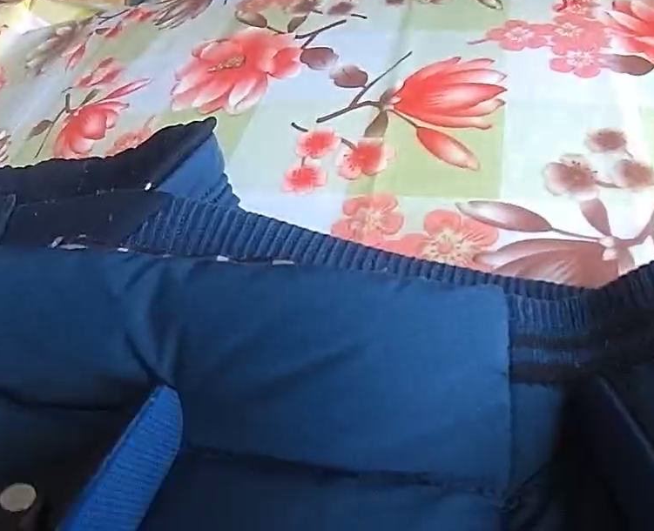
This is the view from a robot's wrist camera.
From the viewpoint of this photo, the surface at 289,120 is 24.8 cm away.
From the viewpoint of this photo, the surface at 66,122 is 30.9 cm away.
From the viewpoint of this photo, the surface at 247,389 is 11.1 cm away.
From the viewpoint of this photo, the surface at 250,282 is 12.3 cm away.
